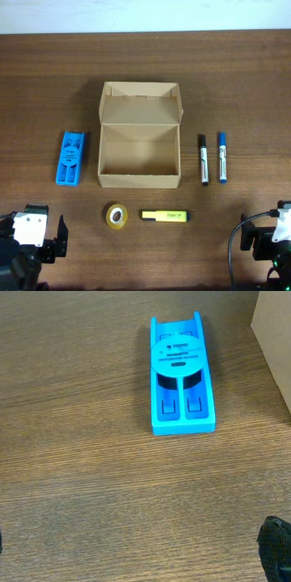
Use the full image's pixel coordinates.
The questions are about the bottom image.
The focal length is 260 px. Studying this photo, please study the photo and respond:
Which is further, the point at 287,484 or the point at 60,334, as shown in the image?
the point at 60,334

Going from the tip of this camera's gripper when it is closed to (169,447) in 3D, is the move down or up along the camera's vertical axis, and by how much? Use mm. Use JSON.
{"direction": "up", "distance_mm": 25}

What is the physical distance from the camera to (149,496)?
8.18 inches

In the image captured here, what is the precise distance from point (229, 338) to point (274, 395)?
0.085 meters

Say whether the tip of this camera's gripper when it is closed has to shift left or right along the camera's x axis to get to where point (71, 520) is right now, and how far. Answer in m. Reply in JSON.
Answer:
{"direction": "left", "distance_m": 0.053}

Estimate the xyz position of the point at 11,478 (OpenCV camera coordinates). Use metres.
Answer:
(-0.122, 0.038, 0.230)

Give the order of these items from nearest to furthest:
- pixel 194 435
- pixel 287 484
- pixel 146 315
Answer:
pixel 287 484 → pixel 194 435 → pixel 146 315

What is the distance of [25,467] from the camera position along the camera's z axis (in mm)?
234

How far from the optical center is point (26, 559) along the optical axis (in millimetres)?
194

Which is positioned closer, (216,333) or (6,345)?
(216,333)

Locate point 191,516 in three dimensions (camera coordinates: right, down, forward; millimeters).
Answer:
(34, 60, 196)

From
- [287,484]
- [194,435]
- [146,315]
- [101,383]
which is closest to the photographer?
[287,484]

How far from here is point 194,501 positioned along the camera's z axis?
202mm

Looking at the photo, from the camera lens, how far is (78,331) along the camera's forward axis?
1.061ft

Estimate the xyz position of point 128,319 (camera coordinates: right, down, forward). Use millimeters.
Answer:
(-21, -143, 321)

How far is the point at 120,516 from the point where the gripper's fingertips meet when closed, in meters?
0.112

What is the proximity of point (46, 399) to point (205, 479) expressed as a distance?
7.12 inches

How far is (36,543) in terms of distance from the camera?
0.199m

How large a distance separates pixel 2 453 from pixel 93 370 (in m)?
0.126

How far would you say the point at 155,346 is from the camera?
0.830ft

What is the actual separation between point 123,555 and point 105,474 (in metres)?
0.066

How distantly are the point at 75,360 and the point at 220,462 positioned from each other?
195 millimetres

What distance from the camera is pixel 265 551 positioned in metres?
0.094

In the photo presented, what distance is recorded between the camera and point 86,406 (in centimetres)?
26.1

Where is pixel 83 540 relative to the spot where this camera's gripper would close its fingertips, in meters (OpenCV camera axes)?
(-0.041, 0.045, 0.101)

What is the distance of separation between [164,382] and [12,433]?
0.517 feet

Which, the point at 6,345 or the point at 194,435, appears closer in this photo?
the point at 194,435
